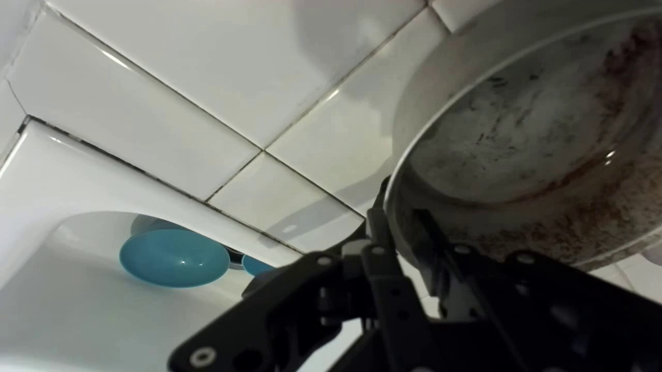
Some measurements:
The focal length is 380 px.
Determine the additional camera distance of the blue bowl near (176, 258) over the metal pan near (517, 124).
approximately 0.340 meters
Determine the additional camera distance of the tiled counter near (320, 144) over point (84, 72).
approximately 0.043 meters
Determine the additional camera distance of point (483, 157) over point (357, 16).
approximately 0.060 meters
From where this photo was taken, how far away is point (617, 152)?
approximately 0.218 meters
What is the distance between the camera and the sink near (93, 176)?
approximately 0.210 meters
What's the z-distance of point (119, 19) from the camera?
approximately 0.156 meters
